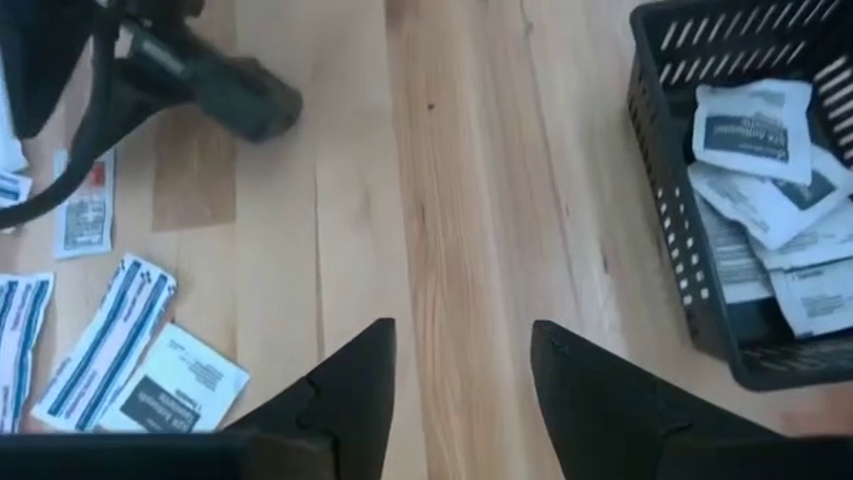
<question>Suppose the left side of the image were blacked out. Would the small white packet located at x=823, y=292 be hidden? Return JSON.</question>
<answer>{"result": "no"}</answer>
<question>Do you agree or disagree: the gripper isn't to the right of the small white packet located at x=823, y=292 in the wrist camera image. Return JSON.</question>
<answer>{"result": "agree"}</answer>
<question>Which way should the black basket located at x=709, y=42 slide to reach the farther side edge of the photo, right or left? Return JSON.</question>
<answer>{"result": "left"}</answer>
